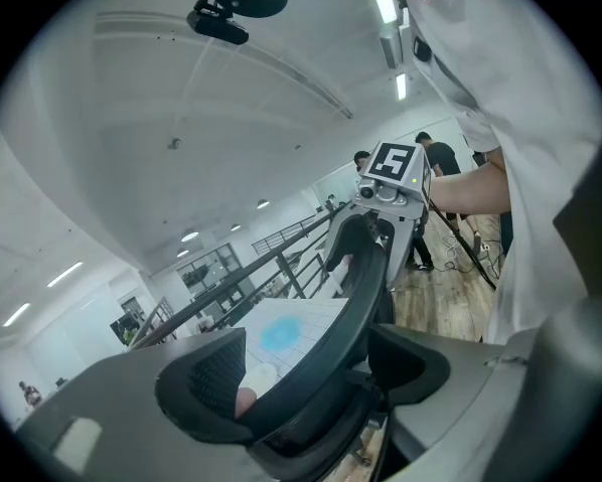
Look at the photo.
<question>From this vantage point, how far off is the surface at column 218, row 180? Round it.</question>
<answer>About 367 cm from the camera.</answer>
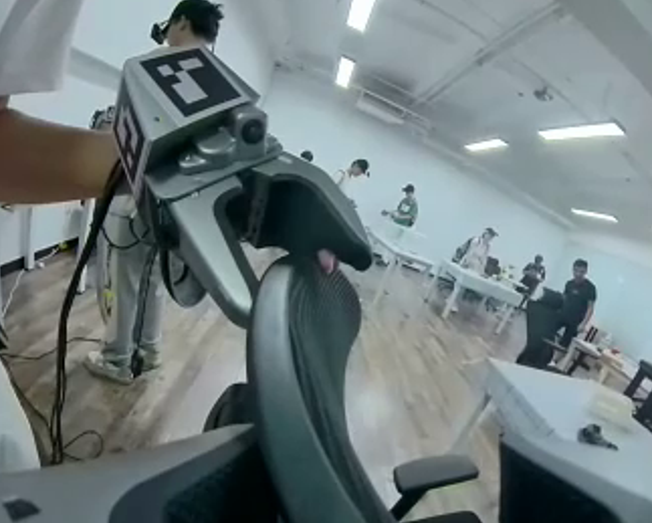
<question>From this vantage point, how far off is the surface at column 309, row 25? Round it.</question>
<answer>About 382 cm from the camera.</answer>
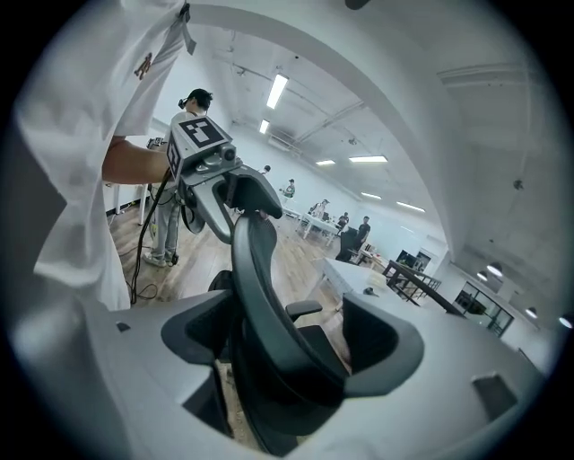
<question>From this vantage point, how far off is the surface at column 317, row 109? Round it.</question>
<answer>About 268 cm from the camera.</answer>
